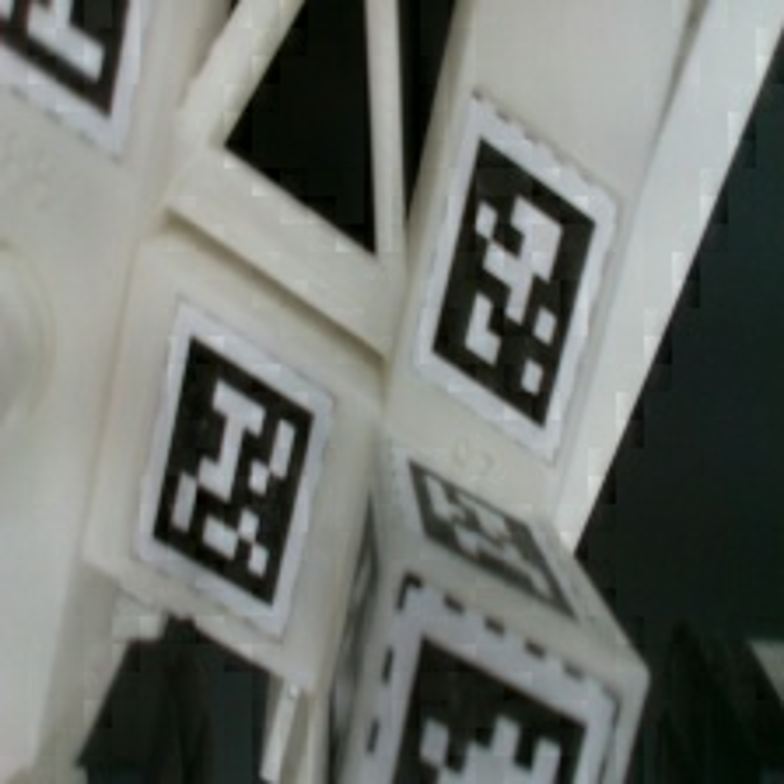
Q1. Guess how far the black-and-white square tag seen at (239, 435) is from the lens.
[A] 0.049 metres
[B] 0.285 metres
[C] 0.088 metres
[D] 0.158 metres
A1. C

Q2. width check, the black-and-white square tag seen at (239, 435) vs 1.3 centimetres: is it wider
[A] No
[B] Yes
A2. B

